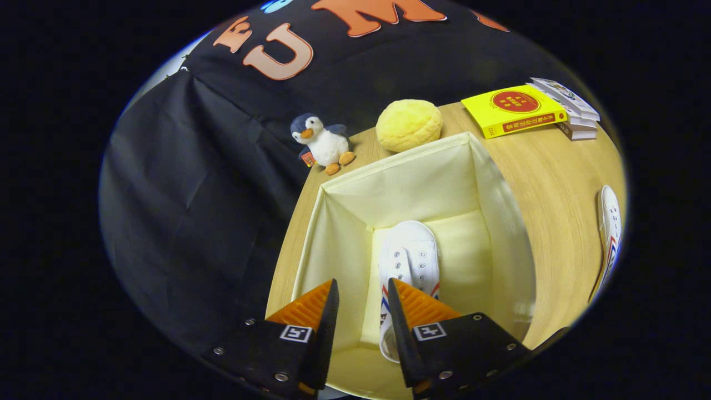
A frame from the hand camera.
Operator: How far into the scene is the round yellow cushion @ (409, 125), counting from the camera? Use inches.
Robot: The camera is 13.2 in from the round yellow cushion @ (409, 125).
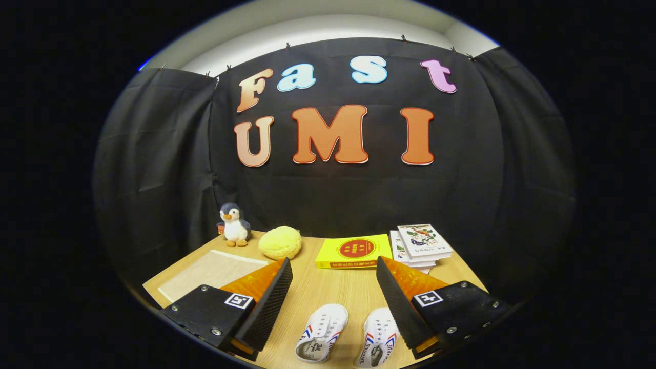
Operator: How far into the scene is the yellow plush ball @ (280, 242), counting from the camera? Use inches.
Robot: The camera is 21.4 in from the yellow plush ball @ (280, 242).
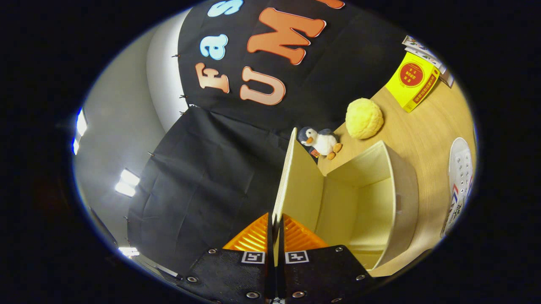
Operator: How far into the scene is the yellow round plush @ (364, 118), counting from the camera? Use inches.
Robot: The camera is 15.1 in from the yellow round plush @ (364, 118).
